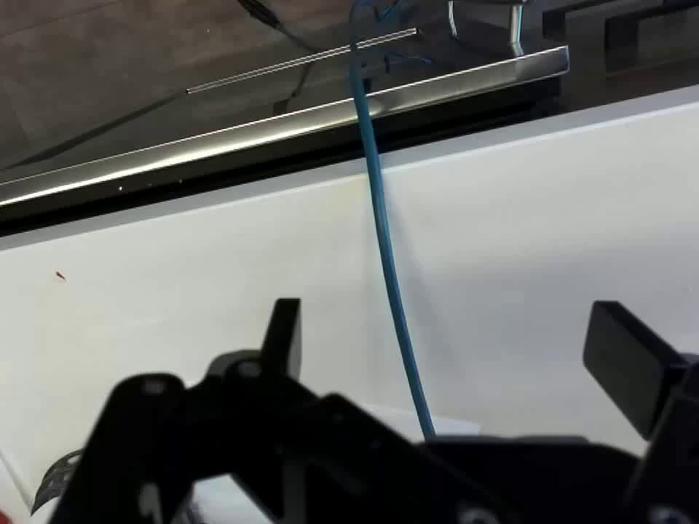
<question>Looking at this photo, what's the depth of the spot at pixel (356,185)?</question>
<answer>369 millimetres</answer>
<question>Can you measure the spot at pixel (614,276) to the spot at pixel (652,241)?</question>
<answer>33 millimetres</answer>
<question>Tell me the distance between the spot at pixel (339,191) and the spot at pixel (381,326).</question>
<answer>114 millimetres</answer>
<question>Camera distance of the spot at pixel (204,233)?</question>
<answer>393 millimetres</answer>
